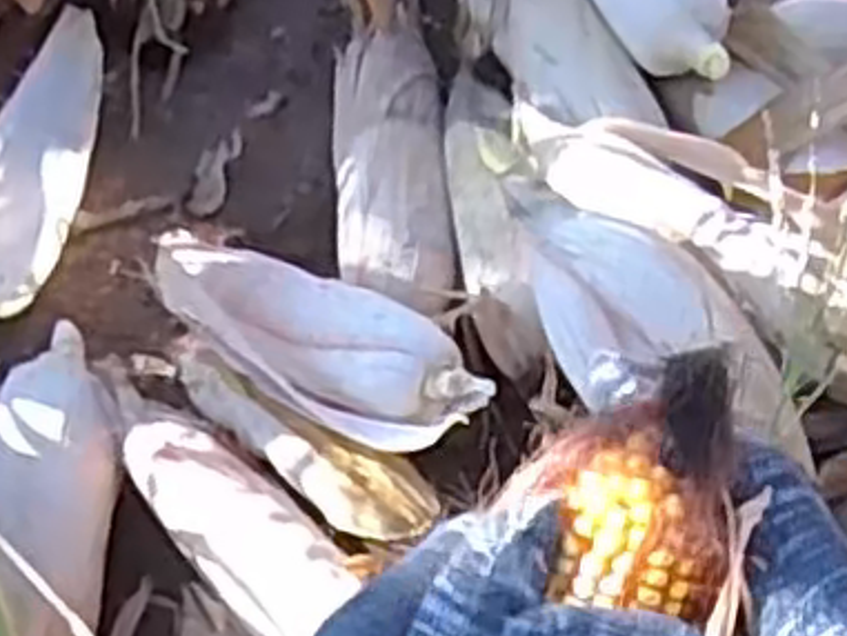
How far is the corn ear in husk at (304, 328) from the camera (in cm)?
68.3
